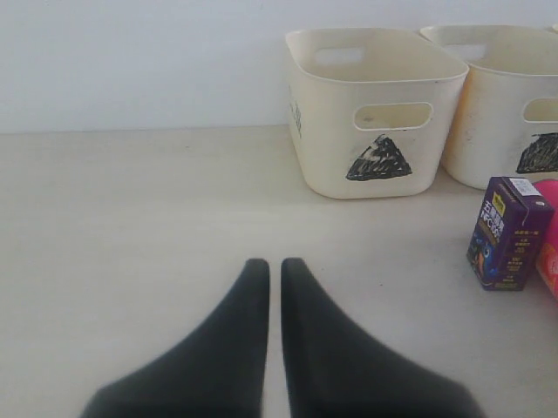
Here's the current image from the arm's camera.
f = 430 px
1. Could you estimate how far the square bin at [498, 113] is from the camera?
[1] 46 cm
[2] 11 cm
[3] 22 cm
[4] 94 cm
1
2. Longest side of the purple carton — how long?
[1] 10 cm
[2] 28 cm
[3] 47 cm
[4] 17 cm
1
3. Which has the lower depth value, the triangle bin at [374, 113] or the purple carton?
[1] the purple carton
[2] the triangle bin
1
